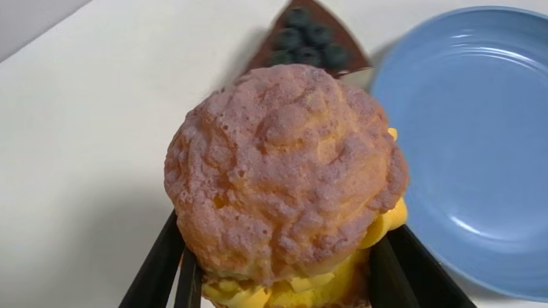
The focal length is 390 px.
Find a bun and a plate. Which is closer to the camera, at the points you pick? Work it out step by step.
Bun: at (284, 179), depth: about 9.1 cm
Plate: at (513, 149), depth: about 26.7 cm
Compare the depths: 9.1 < 26.7
Closer: bun
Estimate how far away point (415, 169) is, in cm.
25.8
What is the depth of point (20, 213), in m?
0.247
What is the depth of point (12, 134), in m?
0.260
